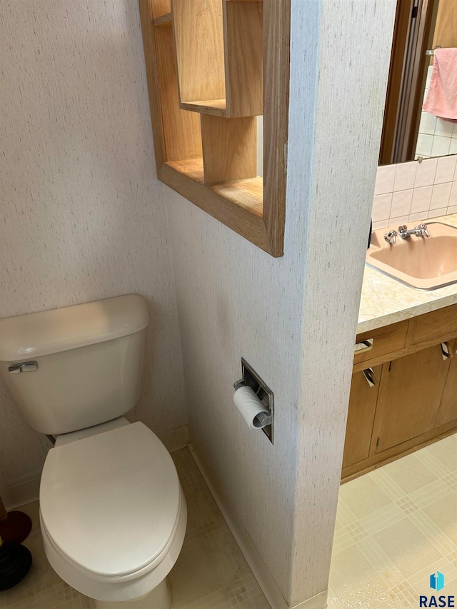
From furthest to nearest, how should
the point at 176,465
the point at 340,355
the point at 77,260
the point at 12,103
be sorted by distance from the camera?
the point at 176,465 > the point at 77,260 > the point at 12,103 > the point at 340,355

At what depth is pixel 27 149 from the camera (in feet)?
4.12

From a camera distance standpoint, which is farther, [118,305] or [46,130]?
[118,305]

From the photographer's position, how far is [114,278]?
1519 millimetres

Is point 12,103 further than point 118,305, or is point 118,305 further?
point 118,305

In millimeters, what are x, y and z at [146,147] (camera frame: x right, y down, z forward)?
(-258, -492, 1393)

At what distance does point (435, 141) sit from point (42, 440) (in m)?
1.89

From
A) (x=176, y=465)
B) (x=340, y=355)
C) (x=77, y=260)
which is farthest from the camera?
(x=176, y=465)

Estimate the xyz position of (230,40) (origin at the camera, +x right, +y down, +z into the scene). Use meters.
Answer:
(0.00, -0.48, 0.81)

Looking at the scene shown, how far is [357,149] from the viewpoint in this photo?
71 cm

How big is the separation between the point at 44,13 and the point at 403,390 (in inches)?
62.8

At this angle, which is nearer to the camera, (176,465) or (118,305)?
(118,305)

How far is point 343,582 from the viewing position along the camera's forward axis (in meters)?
1.43

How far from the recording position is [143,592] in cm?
111

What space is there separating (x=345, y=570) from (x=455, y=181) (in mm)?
1541

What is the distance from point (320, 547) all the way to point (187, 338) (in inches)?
31.4

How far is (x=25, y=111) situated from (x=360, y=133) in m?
0.95

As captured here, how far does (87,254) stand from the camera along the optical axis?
1.45 m

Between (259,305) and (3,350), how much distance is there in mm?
807

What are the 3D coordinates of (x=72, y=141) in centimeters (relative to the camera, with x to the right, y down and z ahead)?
(-45, -48, 129)

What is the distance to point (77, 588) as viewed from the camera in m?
1.11

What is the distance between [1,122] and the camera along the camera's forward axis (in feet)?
3.94

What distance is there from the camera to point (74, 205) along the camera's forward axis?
53.9 inches
